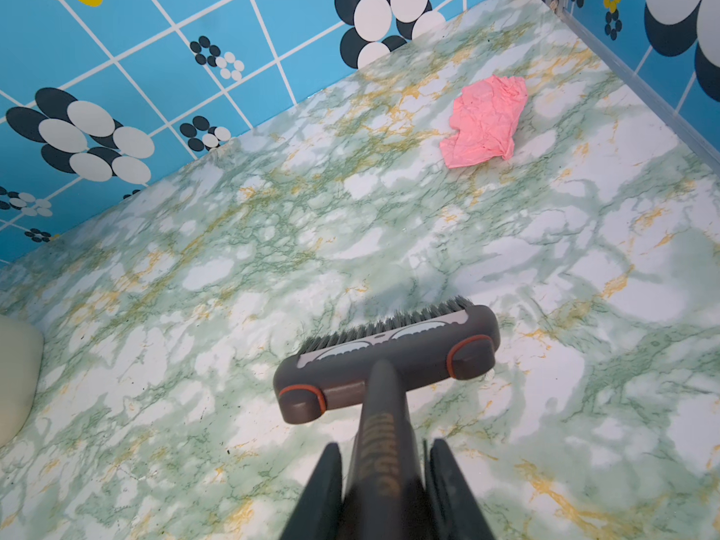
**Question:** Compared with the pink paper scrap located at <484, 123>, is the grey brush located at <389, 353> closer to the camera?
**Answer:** Yes

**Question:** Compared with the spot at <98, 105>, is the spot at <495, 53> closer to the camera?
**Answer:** Yes

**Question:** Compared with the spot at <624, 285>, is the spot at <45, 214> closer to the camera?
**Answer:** No

